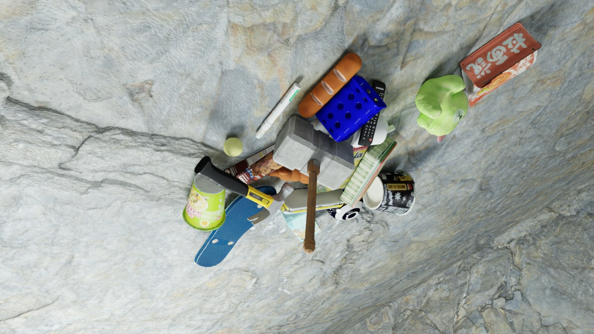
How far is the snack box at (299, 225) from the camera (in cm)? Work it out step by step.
Edge pixels: (287, 213), (302, 242)
Physical span ≈ 9.6 cm
Span in the image = √((302 - 287)² + (242 - 213)²) = 33 px
Focal length ≈ 430 px
Depth = focal length · physical span / span in the image = 430 · 9.6 / 33 = 125.1 cm
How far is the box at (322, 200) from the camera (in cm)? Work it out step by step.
Edge pixels: (281, 210), (344, 202)
Physical span ≈ 17.5 cm
Span in the image = √((344 - 281)² + (210 - 202)²) = 64 px
Depth = focal length · physical span / span in the image = 430 · 17.5 / 64 = 117.6 cm
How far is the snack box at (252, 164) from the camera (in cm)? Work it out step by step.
Edge pixels: (224, 171), (274, 145)
Physical span ≈ 12.8 cm
Span in the image = √((274 - 224)² + (171 - 145)²) = 56 px
Depth = focal length · physical span / span in the image = 430 · 12.8 / 56 = 98.3 cm
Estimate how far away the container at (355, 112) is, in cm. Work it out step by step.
Edge pixels: (325, 128), (373, 88)
Physical span ≈ 13.1 cm
Span in the image = √((373 - 325)² + (128 - 88)²) = 62 px
Depth = focal length · physical span / span in the image = 430 · 13.1 / 62 = 90.9 cm
